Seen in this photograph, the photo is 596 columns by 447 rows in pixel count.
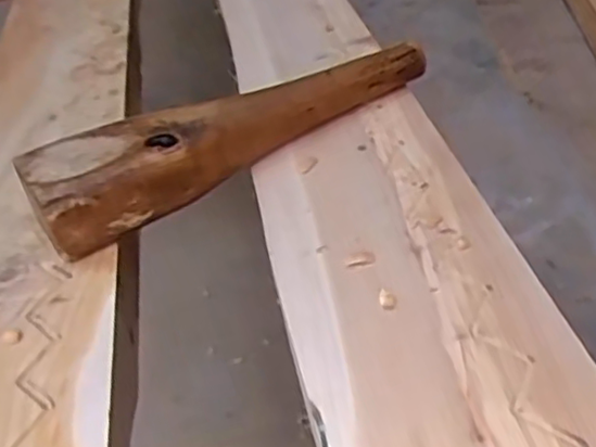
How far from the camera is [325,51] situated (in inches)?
22.48

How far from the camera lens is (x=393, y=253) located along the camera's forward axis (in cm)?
39.0

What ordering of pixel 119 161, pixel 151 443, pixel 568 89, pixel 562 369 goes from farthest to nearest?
pixel 568 89 → pixel 151 443 → pixel 119 161 → pixel 562 369

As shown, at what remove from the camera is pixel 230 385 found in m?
1.069

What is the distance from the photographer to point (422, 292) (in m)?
0.368

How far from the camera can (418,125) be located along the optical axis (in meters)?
0.476

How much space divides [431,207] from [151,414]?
72.2 centimetres

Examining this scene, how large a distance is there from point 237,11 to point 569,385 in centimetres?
41.5

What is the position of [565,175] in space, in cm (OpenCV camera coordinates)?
(51.0, -9.2, 138.8)

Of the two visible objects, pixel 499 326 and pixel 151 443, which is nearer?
pixel 499 326

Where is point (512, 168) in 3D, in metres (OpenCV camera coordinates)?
(0.418, -0.107, 1.408)

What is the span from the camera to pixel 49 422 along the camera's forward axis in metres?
0.328

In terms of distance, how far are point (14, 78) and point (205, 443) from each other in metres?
0.598

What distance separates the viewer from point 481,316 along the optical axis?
354 mm

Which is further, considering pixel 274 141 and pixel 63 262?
pixel 274 141

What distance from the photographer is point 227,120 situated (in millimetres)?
438

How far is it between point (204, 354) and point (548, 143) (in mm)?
836

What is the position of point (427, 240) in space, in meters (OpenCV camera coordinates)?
(0.071, 0.009, 0.397)

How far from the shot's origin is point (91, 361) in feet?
1.149

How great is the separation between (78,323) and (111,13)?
381 mm

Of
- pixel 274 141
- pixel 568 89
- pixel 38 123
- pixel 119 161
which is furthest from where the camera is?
pixel 568 89

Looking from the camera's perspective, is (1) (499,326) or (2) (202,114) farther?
(2) (202,114)

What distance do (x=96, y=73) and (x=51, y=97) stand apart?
0.135 feet
